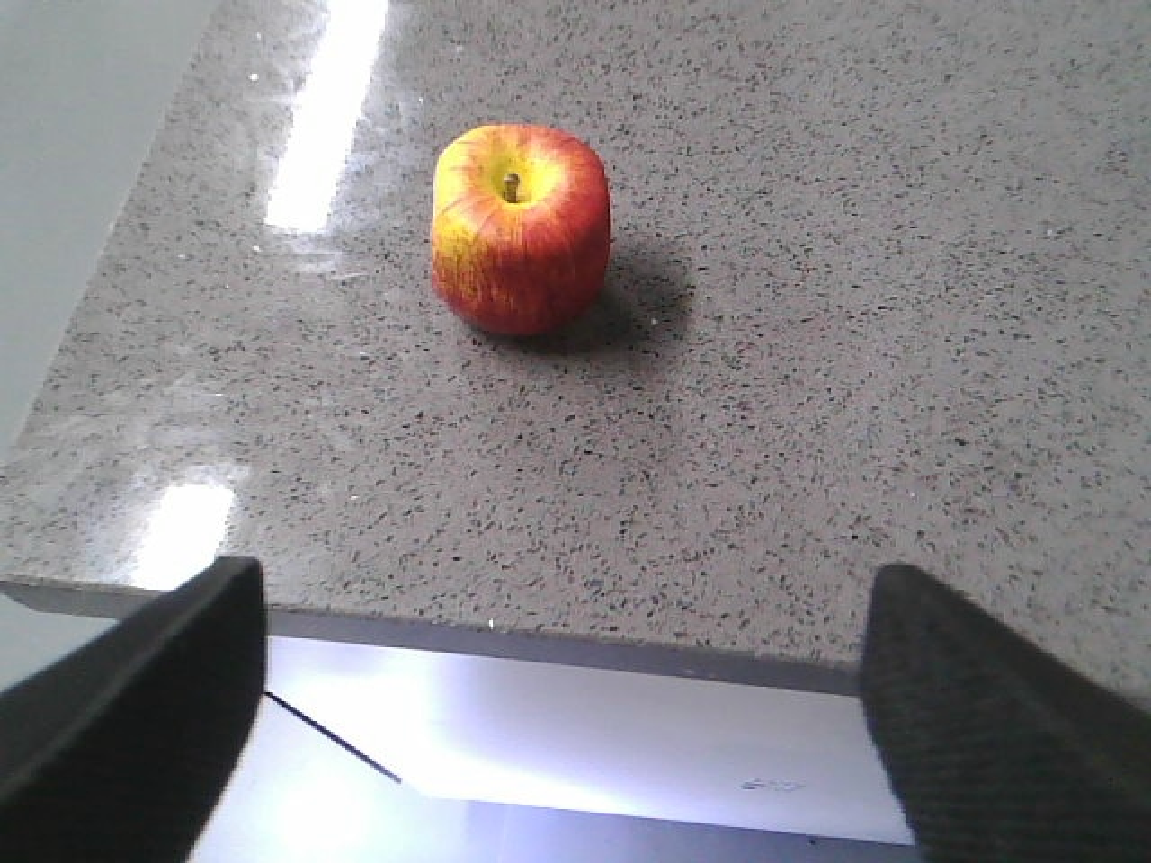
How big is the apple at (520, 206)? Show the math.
Actual size: about 7.3 cm
Edges: (520, 124), (520, 335)
Apparent size = 335 - 124 = 211 px
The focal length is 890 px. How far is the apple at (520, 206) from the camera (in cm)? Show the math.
Distance from the camera = focal length * actual size / apparent size = 890 * 7.3 / 211 = 30.8 cm
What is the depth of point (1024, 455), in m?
0.317
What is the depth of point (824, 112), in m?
0.405
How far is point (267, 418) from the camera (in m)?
0.326
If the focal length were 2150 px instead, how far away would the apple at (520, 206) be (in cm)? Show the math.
Distance from the camera = focal length * actual size / apparent size = 2150 * 7.3 / 211 = 74.4 cm
